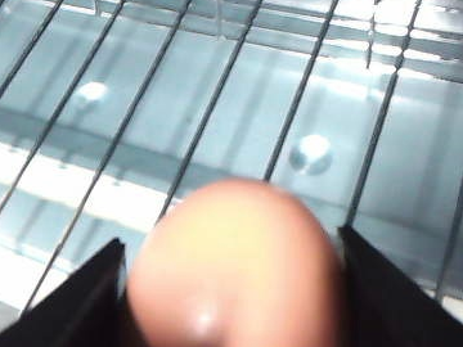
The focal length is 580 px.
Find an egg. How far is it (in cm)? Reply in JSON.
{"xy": [233, 312], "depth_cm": 9.3}
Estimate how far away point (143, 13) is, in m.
0.286
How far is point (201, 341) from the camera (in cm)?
9.2
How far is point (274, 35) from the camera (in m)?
0.263
